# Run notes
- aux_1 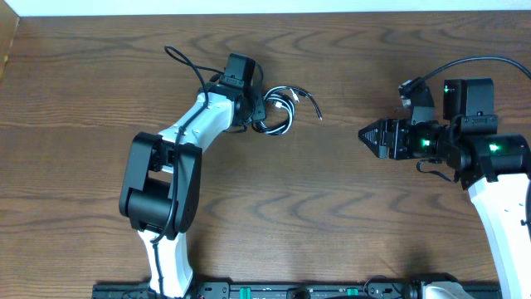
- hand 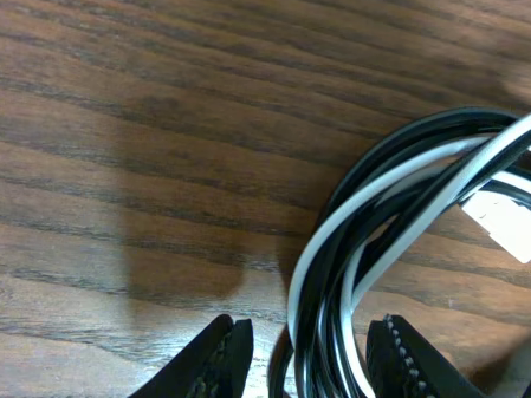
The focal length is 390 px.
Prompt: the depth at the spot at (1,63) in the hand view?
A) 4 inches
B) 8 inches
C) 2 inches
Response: A

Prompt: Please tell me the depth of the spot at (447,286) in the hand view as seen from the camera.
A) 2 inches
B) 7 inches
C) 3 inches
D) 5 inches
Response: D

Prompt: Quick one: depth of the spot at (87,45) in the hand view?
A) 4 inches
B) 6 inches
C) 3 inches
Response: A

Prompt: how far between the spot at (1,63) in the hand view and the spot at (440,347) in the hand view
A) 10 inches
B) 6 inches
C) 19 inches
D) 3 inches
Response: B

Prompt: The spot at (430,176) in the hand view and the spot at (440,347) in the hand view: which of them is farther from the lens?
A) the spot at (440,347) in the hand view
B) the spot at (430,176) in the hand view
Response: A

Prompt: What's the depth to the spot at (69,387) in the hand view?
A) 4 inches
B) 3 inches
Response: A

